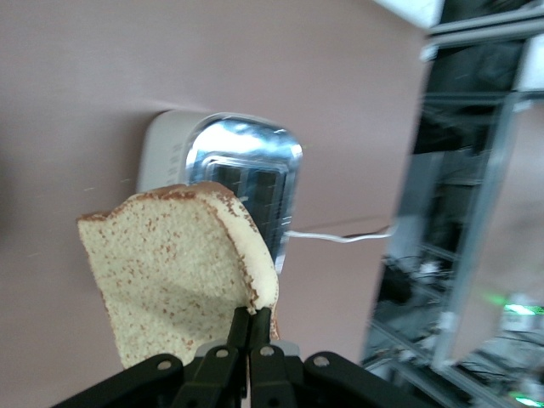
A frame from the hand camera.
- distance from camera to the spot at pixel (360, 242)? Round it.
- 83 centimeters.
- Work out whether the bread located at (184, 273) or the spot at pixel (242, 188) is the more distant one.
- The spot at pixel (242, 188).
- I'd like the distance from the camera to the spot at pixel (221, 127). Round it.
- 34 centimeters.
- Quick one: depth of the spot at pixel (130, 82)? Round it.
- 44 centimeters.
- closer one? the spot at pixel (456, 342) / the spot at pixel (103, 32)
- The spot at pixel (103, 32).
